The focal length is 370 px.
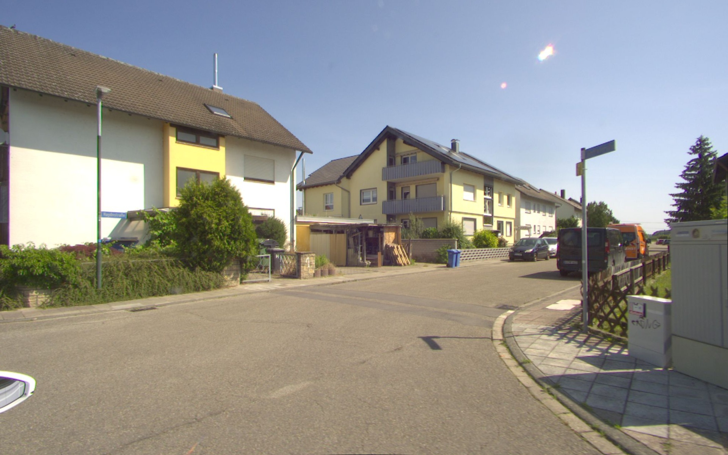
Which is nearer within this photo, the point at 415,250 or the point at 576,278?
the point at 576,278

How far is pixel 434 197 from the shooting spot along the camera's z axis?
28.7m

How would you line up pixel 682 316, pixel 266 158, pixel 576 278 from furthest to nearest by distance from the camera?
pixel 266 158 > pixel 576 278 > pixel 682 316

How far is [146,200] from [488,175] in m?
26.0

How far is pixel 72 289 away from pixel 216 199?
438cm

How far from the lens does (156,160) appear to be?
56.1ft

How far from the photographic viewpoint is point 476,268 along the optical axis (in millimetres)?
20154

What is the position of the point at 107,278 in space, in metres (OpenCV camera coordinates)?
(-6.68, 1.11, 9.67)

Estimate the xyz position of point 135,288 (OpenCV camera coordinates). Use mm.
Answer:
(-6129, 1390, 9989)

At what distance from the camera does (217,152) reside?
18.4 meters

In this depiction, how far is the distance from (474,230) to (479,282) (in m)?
19.3

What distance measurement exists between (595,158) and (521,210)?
4260cm

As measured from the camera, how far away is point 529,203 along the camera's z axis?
47611 millimetres

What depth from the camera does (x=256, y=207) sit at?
68.7 feet

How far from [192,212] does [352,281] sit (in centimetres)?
611

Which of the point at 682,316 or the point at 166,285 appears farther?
the point at 166,285

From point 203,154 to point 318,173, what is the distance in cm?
2354

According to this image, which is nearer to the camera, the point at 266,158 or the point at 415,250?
the point at 266,158

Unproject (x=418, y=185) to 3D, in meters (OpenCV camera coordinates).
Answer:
(4.64, -4.05, 31.80)

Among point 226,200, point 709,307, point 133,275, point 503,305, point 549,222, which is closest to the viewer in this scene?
point 709,307

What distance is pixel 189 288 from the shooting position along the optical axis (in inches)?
432

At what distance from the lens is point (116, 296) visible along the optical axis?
960 cm

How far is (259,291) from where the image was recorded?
11.4 meters
